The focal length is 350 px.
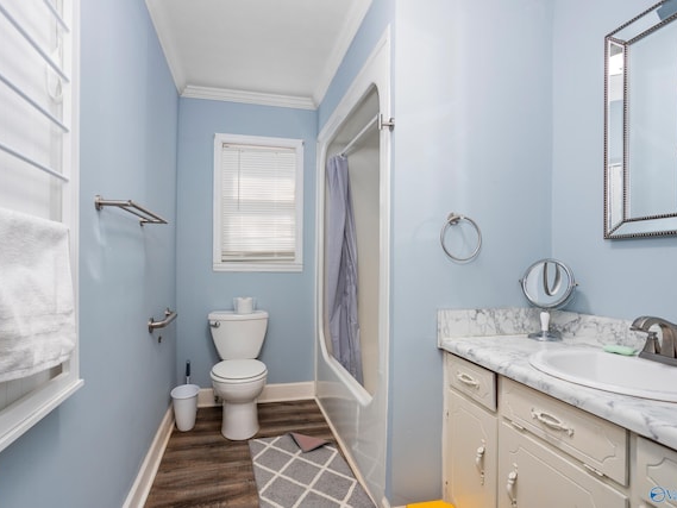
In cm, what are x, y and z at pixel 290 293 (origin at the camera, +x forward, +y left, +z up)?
(290, 40, -32)

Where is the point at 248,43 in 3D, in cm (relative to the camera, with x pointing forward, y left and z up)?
(220, 57, 132)

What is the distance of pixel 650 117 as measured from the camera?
4.25 ft

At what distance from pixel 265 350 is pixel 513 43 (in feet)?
8.32

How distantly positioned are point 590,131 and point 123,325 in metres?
2.09

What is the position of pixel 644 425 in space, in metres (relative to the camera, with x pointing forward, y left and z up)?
(0.77, -0.65, -0.36)

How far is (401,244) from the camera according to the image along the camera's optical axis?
1.48 meters

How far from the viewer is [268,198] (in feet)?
9.42

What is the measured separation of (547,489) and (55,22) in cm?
186

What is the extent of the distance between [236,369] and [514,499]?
5.55ft

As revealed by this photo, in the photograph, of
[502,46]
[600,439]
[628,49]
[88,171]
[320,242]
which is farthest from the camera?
[320,242]

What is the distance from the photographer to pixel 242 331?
2597mm

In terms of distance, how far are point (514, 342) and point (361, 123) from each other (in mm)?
1685

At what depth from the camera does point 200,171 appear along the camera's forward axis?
2.73m

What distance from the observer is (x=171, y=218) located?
2497mm

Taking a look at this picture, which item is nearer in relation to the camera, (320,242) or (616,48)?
(616,48)

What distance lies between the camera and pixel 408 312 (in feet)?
4.87

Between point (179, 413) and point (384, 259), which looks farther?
point (179, 413)

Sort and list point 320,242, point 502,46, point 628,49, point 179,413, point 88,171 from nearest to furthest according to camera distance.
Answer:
1. point 88,171
2. point 628,49
3. point 502,46
4. point 179,413
5. point 320,242

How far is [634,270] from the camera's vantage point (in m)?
1.33

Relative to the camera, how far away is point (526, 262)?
5.41ft

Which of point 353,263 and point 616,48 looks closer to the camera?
point 616,48

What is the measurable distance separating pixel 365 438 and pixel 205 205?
2023 millimetres
